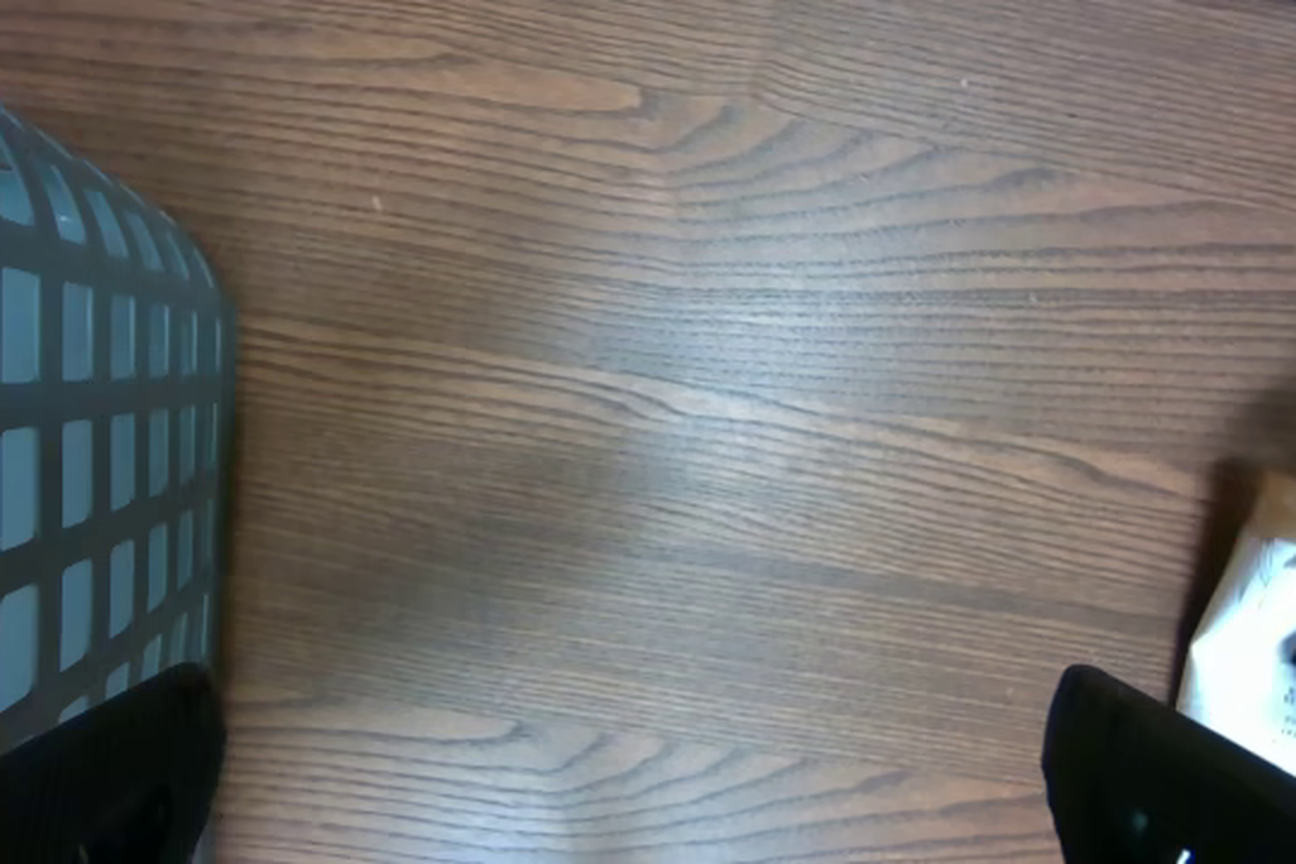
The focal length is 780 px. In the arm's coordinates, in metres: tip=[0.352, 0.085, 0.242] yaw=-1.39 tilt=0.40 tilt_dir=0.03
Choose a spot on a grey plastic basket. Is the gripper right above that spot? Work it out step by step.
Grey plastic basket: pixel (46, 327)
Where the gripper would land: (583, 478)
Gap right in the picture ~ -0.127 m
Gap up in the picture ~ 0.053 m
Picture right, in the arm's axes = (cos(yaw), sin(yaw)) = (cos(-1.39), sin(-1.39)) = (0.180, -0.984)
Picture up, in the arm's axes = (-sin(yaw), cos(yaw)) = (0.984, 0.180)
Move = gap right * picture right + gap up * picture up = -0.127 * (0.180, -0.984) + 0.053 * (0.984, 0.180) = (0.029, 0.135) m
New position = tip + move = (0.352, 0.085) + (0.029, 0.135) = (0.381, 0.220) m
Distance to move = sqrt(0.029**2 + 0.135**2) = 0.138 m
Lined up (within 0.02 m)? 0.138 >= 0.02, so no
